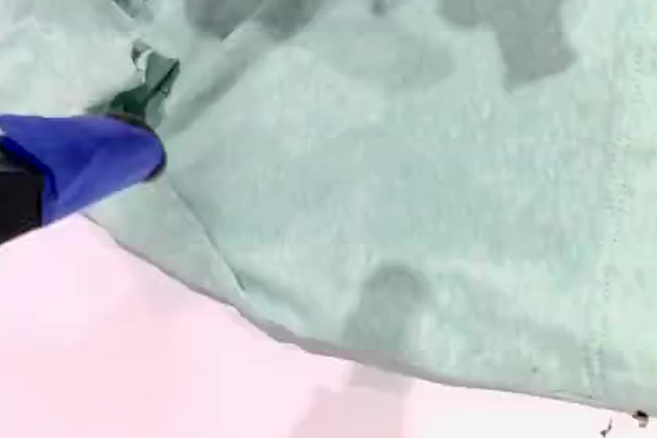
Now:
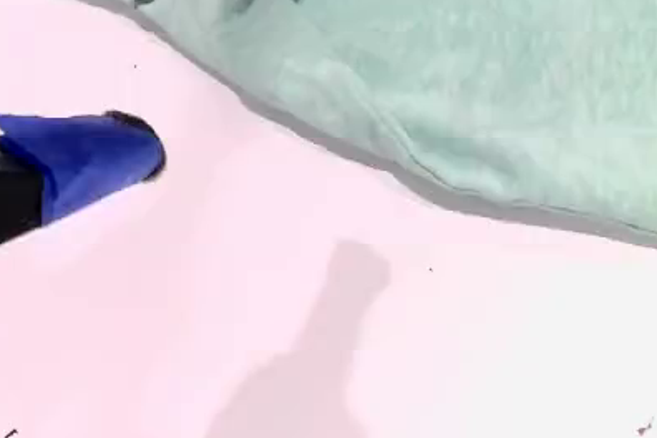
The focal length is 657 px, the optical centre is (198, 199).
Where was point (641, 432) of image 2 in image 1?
[605, 429]
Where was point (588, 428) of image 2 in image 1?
[560, 433]
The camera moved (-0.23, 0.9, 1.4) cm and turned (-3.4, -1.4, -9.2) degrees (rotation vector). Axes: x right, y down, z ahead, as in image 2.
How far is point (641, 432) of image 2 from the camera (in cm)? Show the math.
Match in image 1: (605, 429)
Lens distortion: small
With the camera's turn undone = (605, 429) rotated by (3.4, 1.4, 9.2) degrees = (579, 452)
Shift in x = 579 − 641 = -62 px
Pixels from centre = 579 − 198 = 381 px
Depth = (focal length × move right − pixels from centre × move ahead) ÷ shift = (657 × (-0.23) − 381 × 1.4) ÷ (-62) = (-151.11 − 533.4) ÷ (-62) = -684.51 ÷ (-62) = 11.0 cm
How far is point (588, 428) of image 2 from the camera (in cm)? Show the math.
Match in image 1: (560, 433)
Lens distortion: small
With the camera's turn undone = (560, 433) rotated by (3.4, 1.4, 9.2) degrees = (534, 448)
Shift in x = 534 − 588 = -54 px
Pixels from centre = 534 − 198 = 336 px
Depth = (focal length × move right − pixels from centre × move ahead) ÷ shift = (657 × (-0.23) − 336 × 1.4) ÷ (-54) = (-151.11 − 470.4) ÷ (-54) = -621.51 ÷ (-54) = 11.5 cm
